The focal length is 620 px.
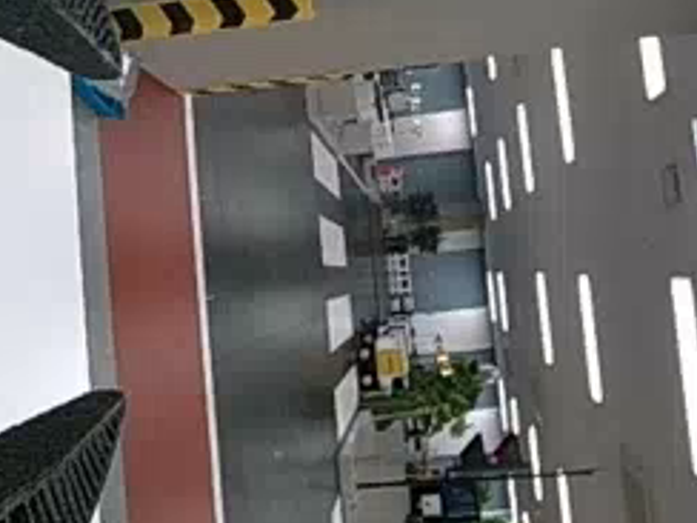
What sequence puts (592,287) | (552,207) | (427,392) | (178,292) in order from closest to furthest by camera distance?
(178,292) → (592,287) → (552,207) → (427,392)

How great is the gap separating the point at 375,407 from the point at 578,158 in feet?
14.395

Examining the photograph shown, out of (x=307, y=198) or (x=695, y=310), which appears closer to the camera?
(x=695, y=310)

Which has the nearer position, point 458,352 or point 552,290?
point 552,290

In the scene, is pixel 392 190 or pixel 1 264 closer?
pixel 1 264

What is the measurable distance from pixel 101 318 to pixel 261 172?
2.563 meters

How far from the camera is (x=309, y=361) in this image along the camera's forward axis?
18.634 feet

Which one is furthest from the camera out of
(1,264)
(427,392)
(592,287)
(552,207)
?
(427,392)

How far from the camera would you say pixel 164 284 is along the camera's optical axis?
2.749m

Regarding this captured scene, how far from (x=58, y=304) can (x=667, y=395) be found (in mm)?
4654

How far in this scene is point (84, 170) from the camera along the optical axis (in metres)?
2.157

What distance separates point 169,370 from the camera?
2.753 m

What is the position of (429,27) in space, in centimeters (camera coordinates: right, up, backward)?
(32.3, 92.9, -240.3)

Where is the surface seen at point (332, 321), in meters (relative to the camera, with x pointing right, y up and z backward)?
(-0.171, -0.669, -7.062)

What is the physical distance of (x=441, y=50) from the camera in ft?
8.687

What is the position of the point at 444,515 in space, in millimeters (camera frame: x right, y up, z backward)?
(1667, -4399, -10891)

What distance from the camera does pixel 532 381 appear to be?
935.3 centimetres

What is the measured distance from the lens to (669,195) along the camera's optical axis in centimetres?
381.2

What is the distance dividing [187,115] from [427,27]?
141.4cm

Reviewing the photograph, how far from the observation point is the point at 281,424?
450.9 cm

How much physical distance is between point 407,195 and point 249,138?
608.9 cm

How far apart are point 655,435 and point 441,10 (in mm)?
3839

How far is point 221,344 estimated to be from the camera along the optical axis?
3413 mm
